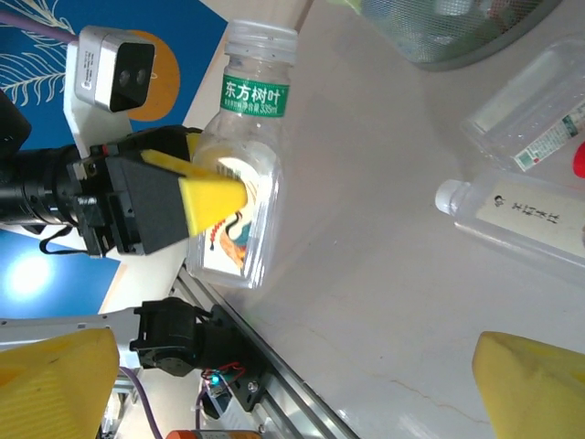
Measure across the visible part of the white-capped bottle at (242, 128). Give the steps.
Physical span ≈ 15.6 cm
Edges: (228, 285), (252, 22)
Span in pixels = √((252 - 228)² + (285 - 22)²) = 264 px
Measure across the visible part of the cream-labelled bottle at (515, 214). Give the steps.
Physical span ≈ 5.6 cm
Edges: (506, 251), (526, 176)
Span in pixels = √((526 - 506)² + (251 - 176)²) = 78 px
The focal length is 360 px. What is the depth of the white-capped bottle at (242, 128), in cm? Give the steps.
Distance from the camera = focal length × physical span / span in pixels = 360 × 15.6 / 264 = 21.3 cm
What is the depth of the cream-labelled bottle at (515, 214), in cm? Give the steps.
Distance from the camera = focal length × physical span / span in pixels = 360 × 5.6 / 78 = 25.8 cm
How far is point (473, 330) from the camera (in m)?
0.295
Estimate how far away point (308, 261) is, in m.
0.485
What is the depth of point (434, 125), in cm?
40.1
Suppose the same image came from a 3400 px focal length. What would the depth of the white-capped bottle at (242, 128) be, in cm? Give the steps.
Distance from the camera = focal length × physical span / span in pixels = 3400 × 15.6 / 264 = 200.9 cm
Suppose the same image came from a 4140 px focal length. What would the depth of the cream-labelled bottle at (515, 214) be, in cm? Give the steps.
Distance from the camera = focal length × physical span / span in pixels = 4140 × 5.6 / 78 = 297.2 cm
